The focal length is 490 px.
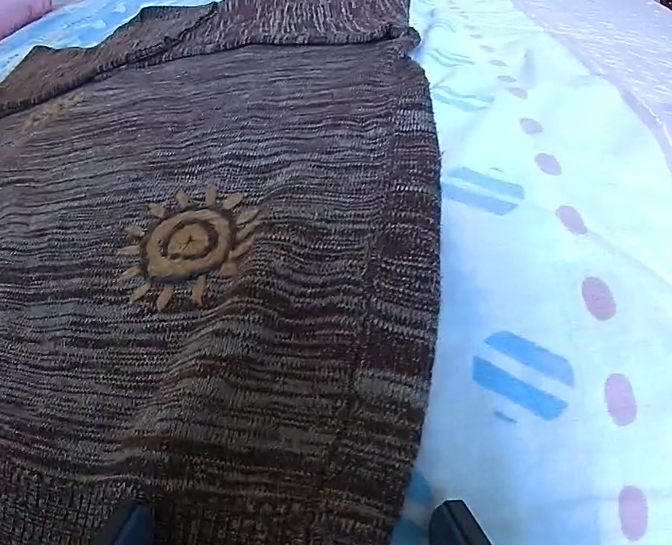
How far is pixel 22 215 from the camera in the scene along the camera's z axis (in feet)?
0.637

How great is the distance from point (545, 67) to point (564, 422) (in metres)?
0.240

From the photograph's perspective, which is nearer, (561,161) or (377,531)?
(377,531)

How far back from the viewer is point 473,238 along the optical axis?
15.9 centimetres

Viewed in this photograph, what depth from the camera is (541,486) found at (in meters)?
0.105

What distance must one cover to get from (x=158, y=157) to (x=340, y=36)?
0.166 meters

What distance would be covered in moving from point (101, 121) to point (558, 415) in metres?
0.267

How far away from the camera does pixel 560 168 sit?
0.186 metres

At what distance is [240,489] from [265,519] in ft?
0.033

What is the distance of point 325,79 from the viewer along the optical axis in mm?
252

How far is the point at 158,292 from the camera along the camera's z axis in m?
0.154

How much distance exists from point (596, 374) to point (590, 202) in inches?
3.06

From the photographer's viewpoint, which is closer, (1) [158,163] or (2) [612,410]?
(2) [612,410]

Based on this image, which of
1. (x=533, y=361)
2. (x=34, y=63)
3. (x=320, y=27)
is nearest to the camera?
(x=533, y=361)

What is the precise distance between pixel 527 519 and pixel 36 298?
178mm

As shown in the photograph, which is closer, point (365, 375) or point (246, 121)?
point (365, 375)

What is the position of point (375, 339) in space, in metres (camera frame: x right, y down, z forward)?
(0.011, 0.019, 0.136)

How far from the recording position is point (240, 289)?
14.7cm

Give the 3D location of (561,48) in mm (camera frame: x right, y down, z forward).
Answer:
(166, -174, 307)

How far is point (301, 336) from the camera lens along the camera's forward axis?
0.447 feet

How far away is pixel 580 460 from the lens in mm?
108

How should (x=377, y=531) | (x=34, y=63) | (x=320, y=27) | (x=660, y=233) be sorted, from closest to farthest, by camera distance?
1. (x=377, y=531)
2. (x=660, y=233)
3. (x=320, y=27)
4. (x=34, y=63)

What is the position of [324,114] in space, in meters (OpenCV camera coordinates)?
(-0.004, -0.073, 0.216)
